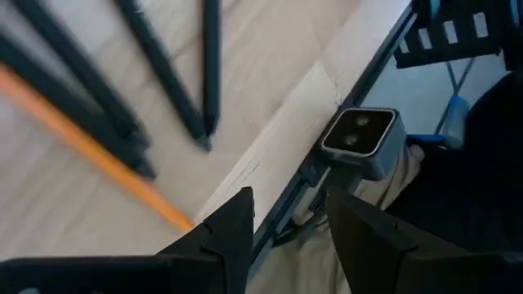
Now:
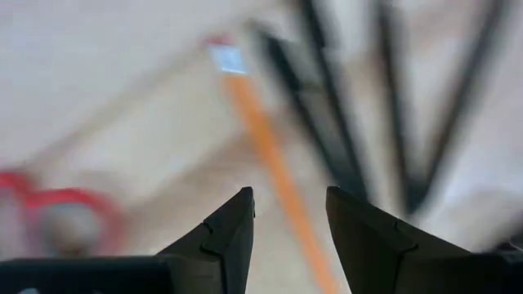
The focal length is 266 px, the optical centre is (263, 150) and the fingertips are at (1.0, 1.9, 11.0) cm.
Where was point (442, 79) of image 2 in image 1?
out of view
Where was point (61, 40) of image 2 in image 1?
out of view
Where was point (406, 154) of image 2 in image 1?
[172, 84]
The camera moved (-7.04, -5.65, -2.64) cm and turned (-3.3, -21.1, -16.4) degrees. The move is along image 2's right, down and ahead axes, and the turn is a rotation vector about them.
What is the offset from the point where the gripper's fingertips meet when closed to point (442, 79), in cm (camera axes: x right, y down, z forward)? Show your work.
In image 1: out of view, so can't triangulate
Depth by eye ≈ 17.0 cm
Right of the camera ≈ 11.6 cm
Down from the camera ≈ -4.6 cm
Offset = (right, down, depth) − fingertips = (11.6, -4.6, 17.0) − (1.0, 1.9, 11.0) = (10.6, -6.5, 6.0) cm
Between the fingers? no
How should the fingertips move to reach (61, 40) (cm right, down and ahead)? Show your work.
In image 1: out of view, so can't triangulate
Depth by eye ≈ 11.6 cm
Right of the camera ≈ -9.0 cm
Down from the camera ≈ -4.9 cm
Offset = (right, down, depth) − fingertips = (-9.0, -4.9, 11.6) − (1.0, 1.9, 11.0) = (-10.0, -6.8, 0.6) cm
Between the fingers? no
